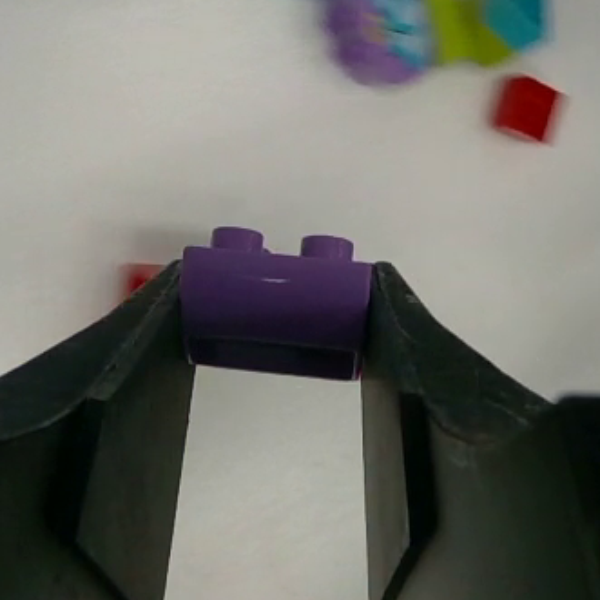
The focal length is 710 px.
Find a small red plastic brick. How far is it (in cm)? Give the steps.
Position in the image: (528, 104)
Opposite edges: (516, 137), (536, 80)
Size in pixels = sqrt((536 - 516)^2 + (137 - 80)^2) = 60 px
Real size: about 3.6 cm
Distance = focal length * real size / size in pixels = 710 * 3.6 / 60 = 42.6 cm
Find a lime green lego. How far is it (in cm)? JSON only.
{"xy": [455, 40], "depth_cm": 35.8}
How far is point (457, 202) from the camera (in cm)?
41.4
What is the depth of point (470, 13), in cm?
36.7
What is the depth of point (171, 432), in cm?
11.7
